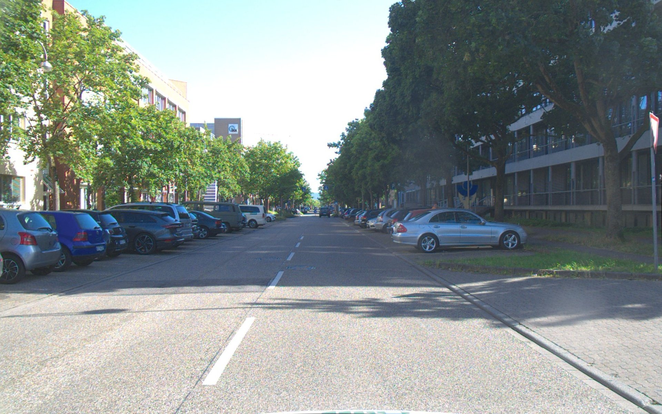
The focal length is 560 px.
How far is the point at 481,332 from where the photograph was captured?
7240mm

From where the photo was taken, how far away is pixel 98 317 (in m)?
8.09

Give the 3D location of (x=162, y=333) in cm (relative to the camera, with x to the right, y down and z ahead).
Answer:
(-215, 153, 691)

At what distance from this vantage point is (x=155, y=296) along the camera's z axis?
396 inches

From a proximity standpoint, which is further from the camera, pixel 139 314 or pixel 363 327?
pixel 139 314

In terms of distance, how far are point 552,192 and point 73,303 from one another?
3931cm

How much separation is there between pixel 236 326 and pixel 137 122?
26362 millimetres

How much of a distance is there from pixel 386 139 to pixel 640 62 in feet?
49.1

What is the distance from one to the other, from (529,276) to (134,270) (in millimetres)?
9753

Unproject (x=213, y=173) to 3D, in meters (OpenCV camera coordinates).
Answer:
(-12.72, -3.01, 57.53)

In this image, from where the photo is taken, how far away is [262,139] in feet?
254

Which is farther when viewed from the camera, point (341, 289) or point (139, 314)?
point (341, 289)

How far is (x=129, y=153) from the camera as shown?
1346 inches

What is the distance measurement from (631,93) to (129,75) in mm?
22246

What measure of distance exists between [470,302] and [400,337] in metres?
3.16

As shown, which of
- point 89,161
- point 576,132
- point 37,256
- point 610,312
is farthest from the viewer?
point 89,161

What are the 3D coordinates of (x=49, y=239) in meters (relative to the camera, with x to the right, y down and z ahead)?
(-6.53, 0.78, 12.68)

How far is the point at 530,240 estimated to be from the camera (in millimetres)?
22077

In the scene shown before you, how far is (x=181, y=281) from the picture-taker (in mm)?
12014

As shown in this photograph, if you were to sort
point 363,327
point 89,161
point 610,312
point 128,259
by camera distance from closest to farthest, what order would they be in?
1. point 363,327
2. point 610,312
3. point 128,259
4. point 89,161

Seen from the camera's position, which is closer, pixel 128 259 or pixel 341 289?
pixel 341 289

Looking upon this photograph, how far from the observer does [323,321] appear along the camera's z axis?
24.8 ft

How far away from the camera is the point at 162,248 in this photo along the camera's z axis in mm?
19206
